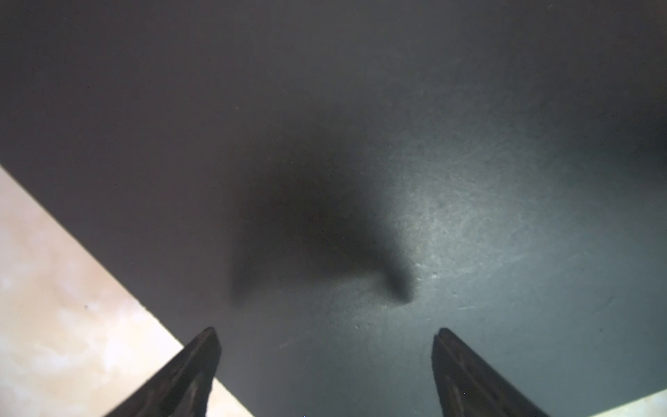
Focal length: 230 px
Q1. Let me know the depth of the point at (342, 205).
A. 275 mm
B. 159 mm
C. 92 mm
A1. C.

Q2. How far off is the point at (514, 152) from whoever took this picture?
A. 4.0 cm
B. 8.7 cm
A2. B.

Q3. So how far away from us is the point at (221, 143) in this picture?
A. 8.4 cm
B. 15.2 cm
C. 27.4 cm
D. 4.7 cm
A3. A.

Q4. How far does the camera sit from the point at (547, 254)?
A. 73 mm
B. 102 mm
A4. B.

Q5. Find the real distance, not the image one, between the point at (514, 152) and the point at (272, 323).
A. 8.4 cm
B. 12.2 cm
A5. B.

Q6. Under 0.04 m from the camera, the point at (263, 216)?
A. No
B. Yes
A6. A.

